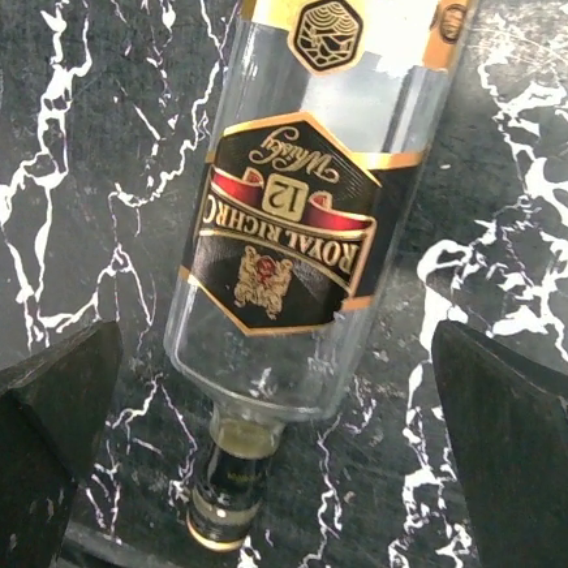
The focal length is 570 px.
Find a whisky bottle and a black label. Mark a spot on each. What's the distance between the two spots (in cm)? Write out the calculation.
Whisky bottle: at (352, 24), depth ~ 14.9 cm
Black label: at (302, 206), depth ~ 16.4 cm
Difference across the image ~ 4.8 cm
Depth difference = 16.4 - 14.9 = 1.5 cm
Total distance = sqrt(difference across the image**2 + depth difference**2) = sqrt(4.8**2 + 1.5**2) = 5.0 cm
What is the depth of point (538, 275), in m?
0.211
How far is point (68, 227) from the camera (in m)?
0.276
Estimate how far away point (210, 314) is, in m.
0.183
